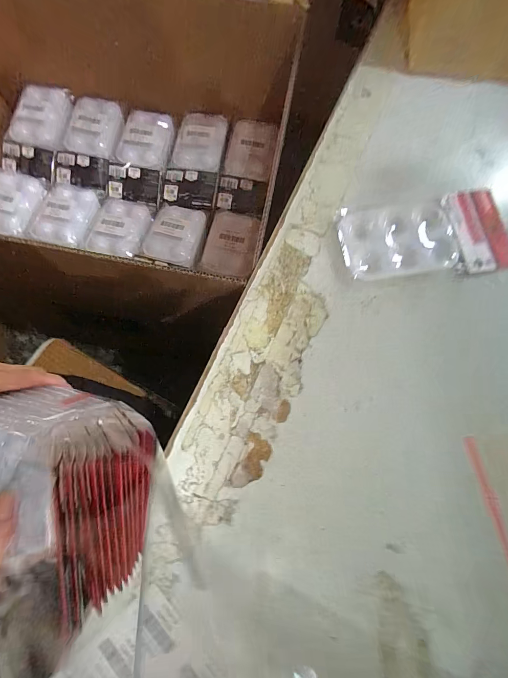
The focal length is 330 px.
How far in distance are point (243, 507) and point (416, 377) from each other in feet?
0.725

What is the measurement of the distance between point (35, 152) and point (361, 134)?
59.0 cm

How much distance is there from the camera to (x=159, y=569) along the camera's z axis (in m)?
0.281

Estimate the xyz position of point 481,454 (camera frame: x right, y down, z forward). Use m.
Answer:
(0.231, 0.119, 0.337)

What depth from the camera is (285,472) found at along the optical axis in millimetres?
314

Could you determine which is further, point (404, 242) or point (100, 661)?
point (404, 242)

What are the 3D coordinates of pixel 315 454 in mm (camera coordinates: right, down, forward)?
(61, 116, 321)

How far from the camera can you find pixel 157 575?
0.914 ft

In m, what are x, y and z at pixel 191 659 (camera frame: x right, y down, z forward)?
(-0.054, 0.278, 0.261)

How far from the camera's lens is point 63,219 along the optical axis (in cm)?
57.2

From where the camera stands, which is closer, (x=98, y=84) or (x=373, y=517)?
(x=373, y=517)

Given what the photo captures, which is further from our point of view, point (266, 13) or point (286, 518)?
point (266, 13)

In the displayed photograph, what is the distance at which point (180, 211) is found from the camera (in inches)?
23.56

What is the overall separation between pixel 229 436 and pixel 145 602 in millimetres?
161

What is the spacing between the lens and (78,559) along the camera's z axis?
8.43 inches

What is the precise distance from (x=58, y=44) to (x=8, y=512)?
33.38 inches

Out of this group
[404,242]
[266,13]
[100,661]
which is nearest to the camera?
[100,661]

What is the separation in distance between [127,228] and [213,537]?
1.677ft

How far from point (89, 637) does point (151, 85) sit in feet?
2.852

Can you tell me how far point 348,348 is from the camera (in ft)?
1.174

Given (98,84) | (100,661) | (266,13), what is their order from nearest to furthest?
(100,661)
(266,13)
(98,84)

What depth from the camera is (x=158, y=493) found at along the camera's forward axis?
299mm

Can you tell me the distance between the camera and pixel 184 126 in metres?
0.641
